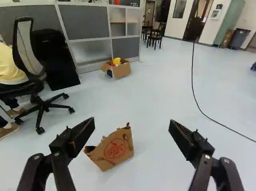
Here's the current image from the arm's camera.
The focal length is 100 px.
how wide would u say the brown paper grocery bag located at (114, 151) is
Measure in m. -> Probably around 0.334 metres.
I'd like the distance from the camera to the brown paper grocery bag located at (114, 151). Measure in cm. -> I'd estimate 77.2 centimetres.
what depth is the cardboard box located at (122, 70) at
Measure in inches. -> Looks like 77.5 inches.
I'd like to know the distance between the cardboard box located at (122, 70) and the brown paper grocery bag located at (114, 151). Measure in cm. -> 156.7 centimetres or so.
